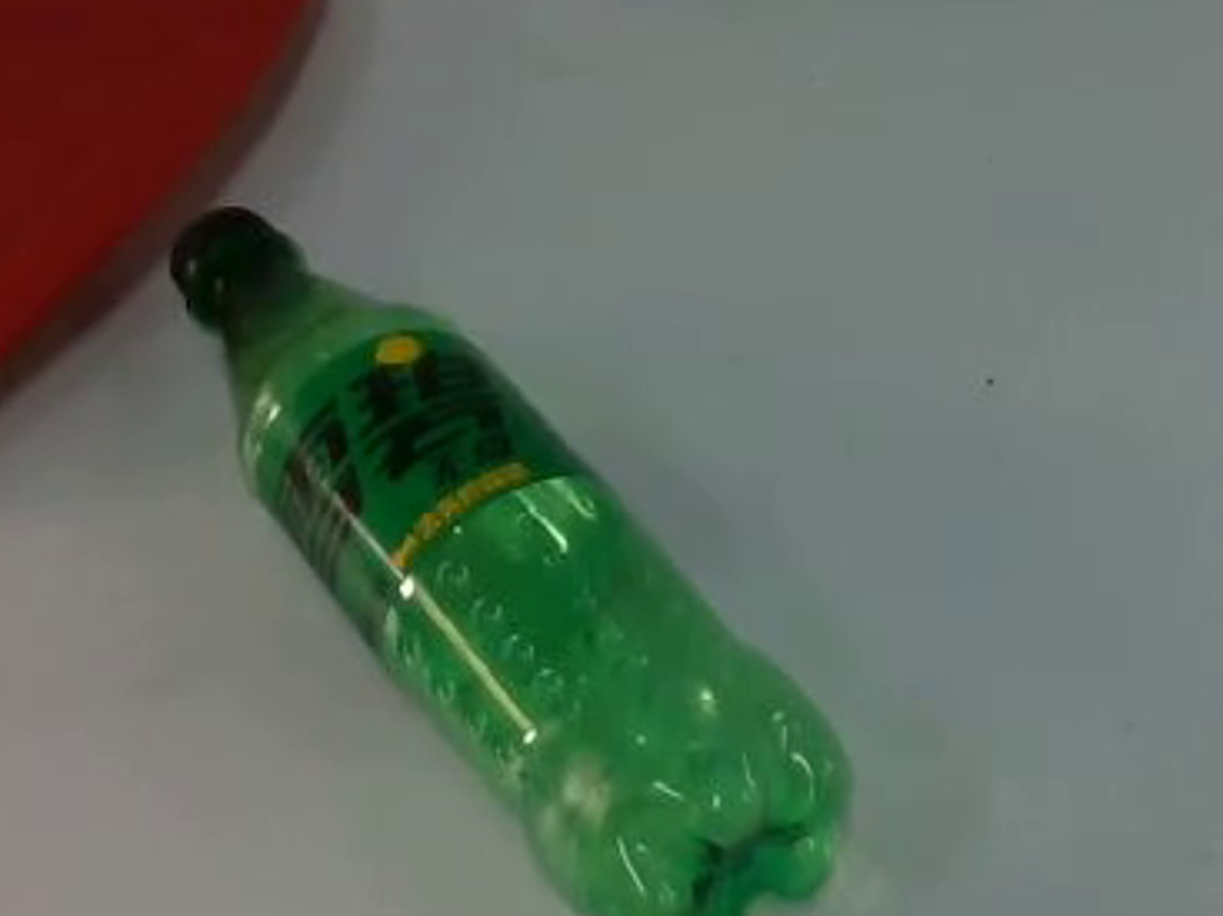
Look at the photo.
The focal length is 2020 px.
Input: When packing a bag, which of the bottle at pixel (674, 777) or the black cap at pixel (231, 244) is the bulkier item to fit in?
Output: the bottle
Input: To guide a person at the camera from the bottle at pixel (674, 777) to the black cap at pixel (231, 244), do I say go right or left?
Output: left
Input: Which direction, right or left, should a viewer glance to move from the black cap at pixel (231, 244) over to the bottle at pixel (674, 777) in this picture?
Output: right
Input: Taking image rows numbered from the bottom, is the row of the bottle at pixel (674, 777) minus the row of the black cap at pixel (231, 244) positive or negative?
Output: negative
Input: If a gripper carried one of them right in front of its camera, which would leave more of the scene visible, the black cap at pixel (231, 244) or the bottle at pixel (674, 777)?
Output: the black cap
